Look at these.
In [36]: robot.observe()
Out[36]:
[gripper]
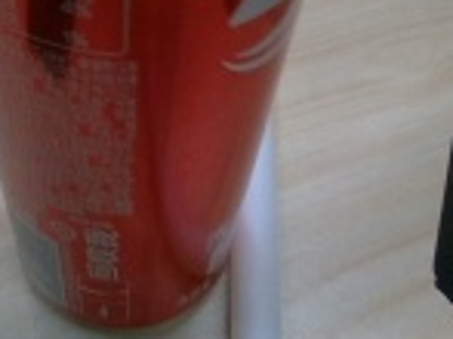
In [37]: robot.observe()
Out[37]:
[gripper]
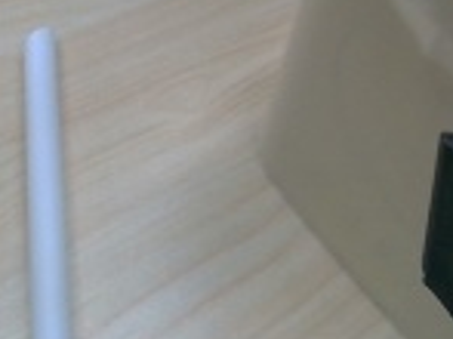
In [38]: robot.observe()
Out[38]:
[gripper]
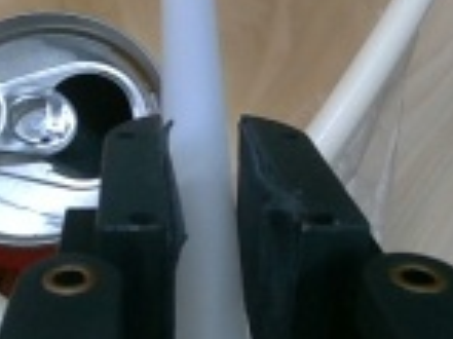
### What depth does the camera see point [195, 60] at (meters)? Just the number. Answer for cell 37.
0.273

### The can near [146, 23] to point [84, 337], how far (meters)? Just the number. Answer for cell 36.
0.105

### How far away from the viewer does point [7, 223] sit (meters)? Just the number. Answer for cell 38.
0.120

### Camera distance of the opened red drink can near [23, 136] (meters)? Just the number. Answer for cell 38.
0.128

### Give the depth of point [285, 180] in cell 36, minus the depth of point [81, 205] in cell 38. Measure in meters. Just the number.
0.077

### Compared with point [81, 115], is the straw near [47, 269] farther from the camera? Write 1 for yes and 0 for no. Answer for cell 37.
0

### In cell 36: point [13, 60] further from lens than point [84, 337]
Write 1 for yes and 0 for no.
0

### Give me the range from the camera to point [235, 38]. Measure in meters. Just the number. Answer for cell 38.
0.261

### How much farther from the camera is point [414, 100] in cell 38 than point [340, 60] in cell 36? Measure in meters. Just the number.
0.106

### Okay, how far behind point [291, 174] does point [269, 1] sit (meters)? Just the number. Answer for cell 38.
0.149

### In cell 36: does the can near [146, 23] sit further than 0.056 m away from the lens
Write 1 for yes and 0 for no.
1

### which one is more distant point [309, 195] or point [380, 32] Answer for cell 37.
point [309, 195]

